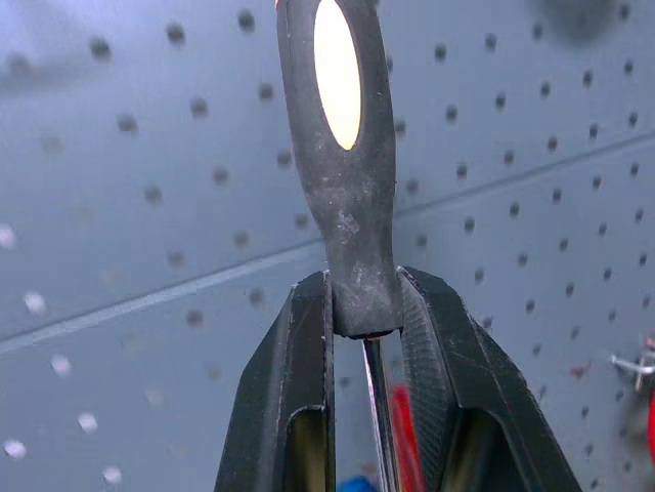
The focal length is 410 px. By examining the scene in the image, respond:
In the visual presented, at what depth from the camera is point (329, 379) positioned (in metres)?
0.065

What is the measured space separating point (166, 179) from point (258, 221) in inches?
1.50

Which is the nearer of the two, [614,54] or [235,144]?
[235,144]

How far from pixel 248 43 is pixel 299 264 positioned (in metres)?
0.089

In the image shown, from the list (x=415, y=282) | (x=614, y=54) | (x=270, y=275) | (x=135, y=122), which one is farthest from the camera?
(x=614, y=54)

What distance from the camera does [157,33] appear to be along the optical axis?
5.62 inches

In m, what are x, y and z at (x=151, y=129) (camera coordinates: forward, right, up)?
(0.148, -0.065, 0.044)

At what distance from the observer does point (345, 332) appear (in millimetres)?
95

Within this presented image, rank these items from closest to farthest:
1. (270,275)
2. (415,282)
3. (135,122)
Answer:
1. (415,282)
2. (135,122)
3. (270,275)

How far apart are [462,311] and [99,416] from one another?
158 mm

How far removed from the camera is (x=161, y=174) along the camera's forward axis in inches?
5.97

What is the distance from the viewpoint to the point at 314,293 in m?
0.085

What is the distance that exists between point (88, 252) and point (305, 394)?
0.126m

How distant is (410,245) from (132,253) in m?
0.117

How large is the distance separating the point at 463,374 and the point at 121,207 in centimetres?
13.6

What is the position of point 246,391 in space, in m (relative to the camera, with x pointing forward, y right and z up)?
(0.066, -0.013, -0.023)

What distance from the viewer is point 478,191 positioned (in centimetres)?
19.0

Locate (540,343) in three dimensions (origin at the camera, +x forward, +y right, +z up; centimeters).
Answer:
(21.9, 11.6, -5.2)

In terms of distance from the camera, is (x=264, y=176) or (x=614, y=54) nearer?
(x=264, y=176)

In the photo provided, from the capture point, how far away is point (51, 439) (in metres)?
0.161

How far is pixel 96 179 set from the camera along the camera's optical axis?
0.147 meters

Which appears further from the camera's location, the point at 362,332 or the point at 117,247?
the point at 117,247

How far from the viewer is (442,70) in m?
0.174
